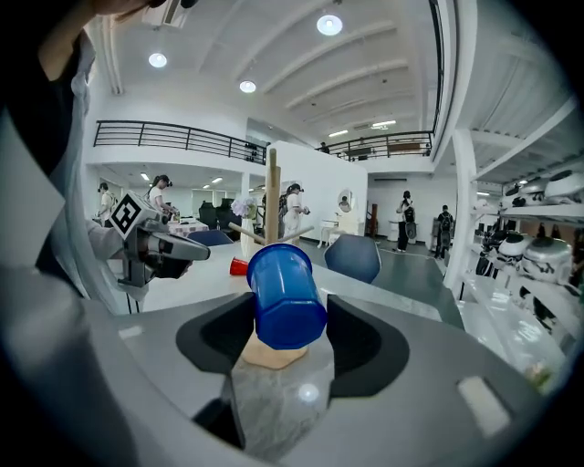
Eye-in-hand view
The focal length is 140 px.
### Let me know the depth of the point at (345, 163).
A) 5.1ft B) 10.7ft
B

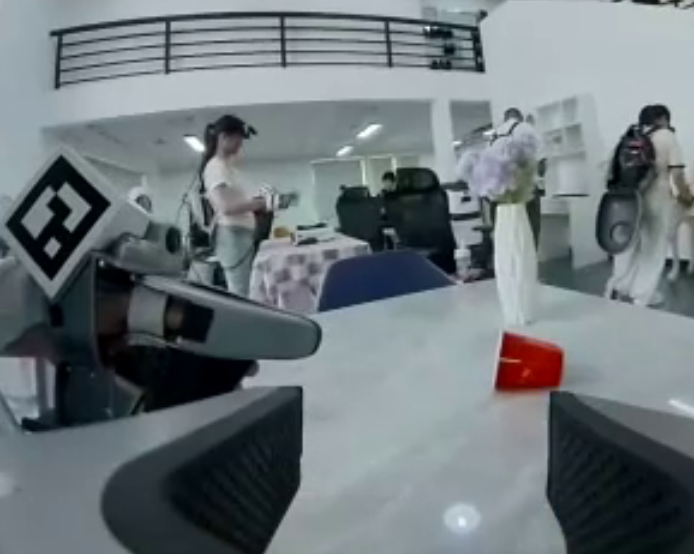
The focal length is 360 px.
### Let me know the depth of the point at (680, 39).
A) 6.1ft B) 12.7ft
A

